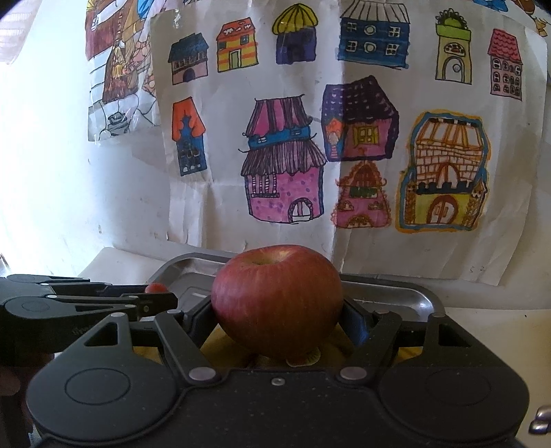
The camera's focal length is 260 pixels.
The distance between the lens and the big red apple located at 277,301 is 4 inches.
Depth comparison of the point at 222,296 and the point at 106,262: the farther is the point at 106,262.
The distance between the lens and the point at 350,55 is 6 inches.
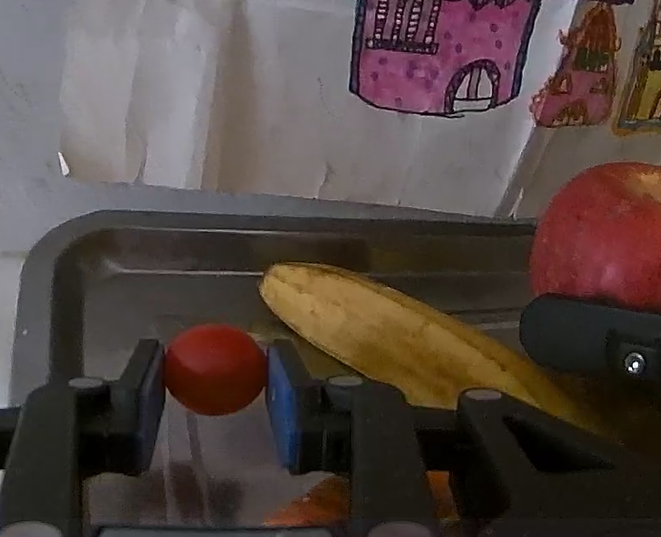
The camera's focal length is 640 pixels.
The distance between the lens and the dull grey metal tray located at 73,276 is 8 inches.
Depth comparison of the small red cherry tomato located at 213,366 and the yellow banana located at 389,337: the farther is the yellow banana.
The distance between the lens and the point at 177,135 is 8 inches.
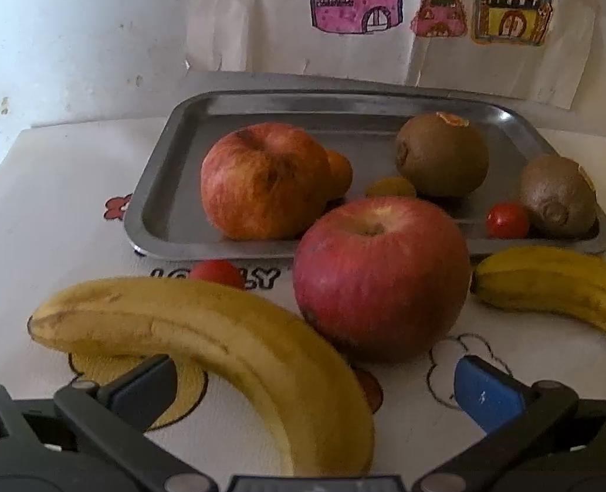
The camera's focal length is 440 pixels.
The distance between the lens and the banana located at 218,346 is 6 inches.
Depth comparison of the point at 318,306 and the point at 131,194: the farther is the point at 131,194.
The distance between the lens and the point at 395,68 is 13 inches.
